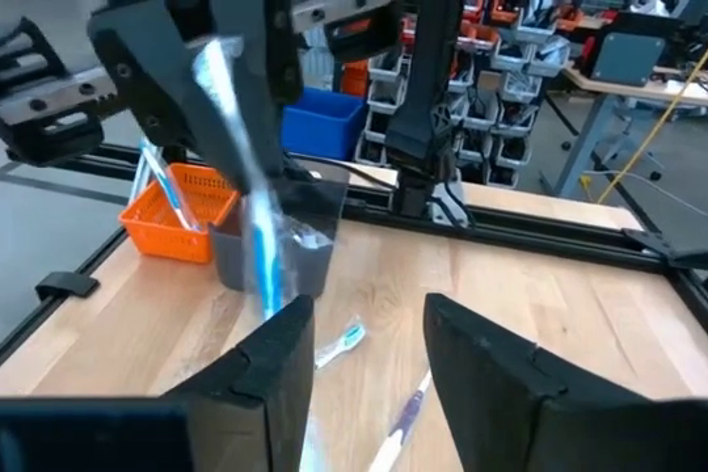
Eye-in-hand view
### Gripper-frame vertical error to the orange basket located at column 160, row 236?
11.6 centimetres down.

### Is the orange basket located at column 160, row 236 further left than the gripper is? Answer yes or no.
Yes.

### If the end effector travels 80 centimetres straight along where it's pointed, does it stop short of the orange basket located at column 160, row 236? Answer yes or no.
No.

